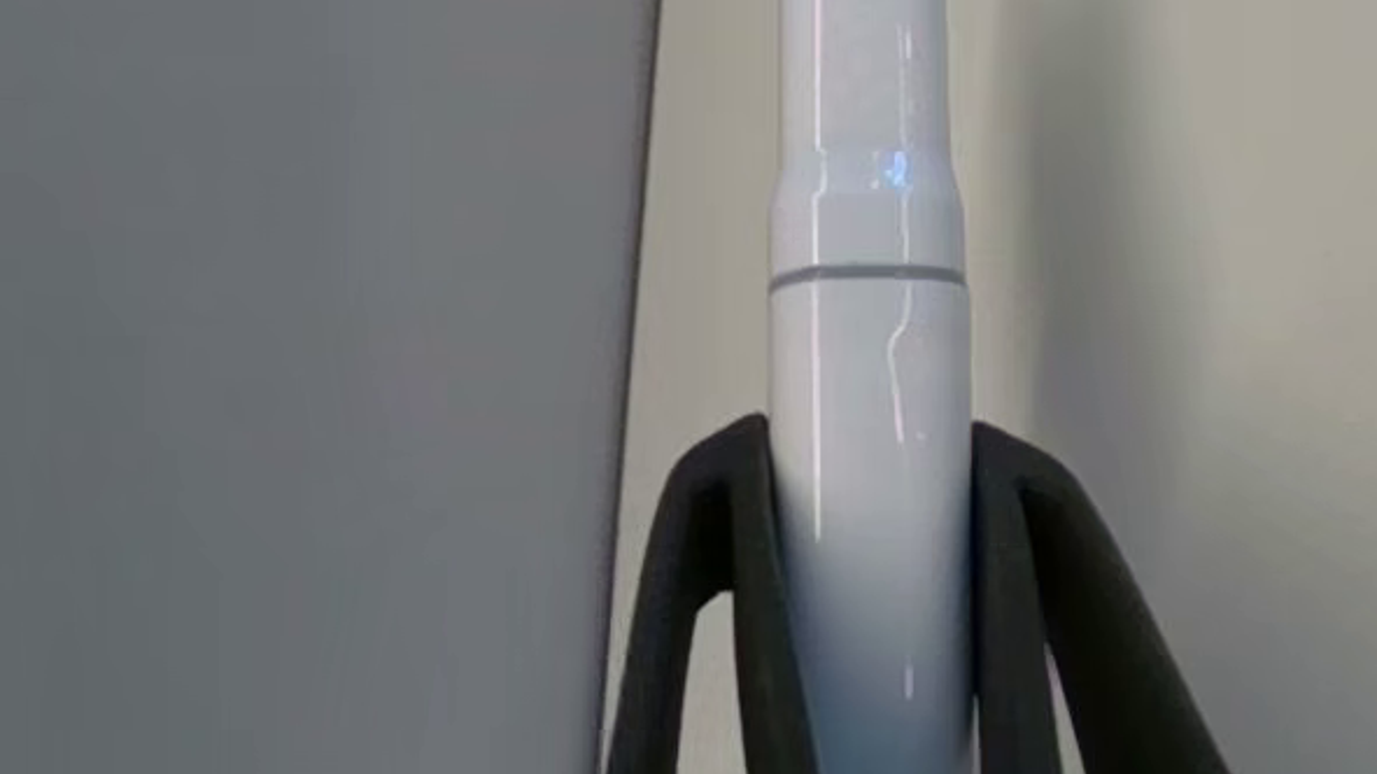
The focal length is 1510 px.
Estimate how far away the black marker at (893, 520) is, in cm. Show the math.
Actual size ≈ 1.4 cm
Endpoints: (782, 524), (968, 518)
Apparent size = √((968 − 782)² + (524 − 518)²) = 186 px
Distance = focal length × actual size ÷ apparent size = 1510 × 1.4 ÷ 186 = 11.4 cm
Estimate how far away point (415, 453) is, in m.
0.204
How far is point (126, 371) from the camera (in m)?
0.179
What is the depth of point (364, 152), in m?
0.190
